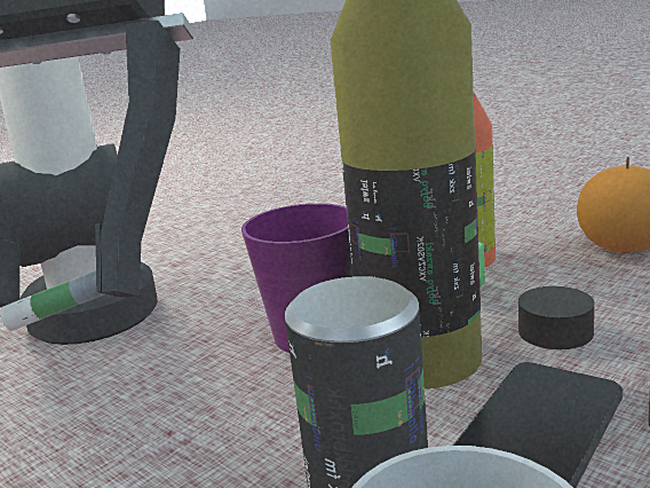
From the can located at (355,383) to the cylinder located at (556,317) it is 24 centimeters.
From the camera's viewpoint, the closer of the cup located at (298,258) and the can located at (355,383) is the can.
The distance from the camera to the spot at pixel (331,124) is 136 centimeters.
In this image, the depth of the cylinder located at (556,317) is roughly 52 centimeters.
Along the camera's viewing axis, the spot at pixel (38,344) is 62 centimeters out.
The spot at pixel (8,127) is at a depth of 60 centimeters.
Relative to the camera, the spot at pixel (538,419) sits at a depth of 44 centimeters.
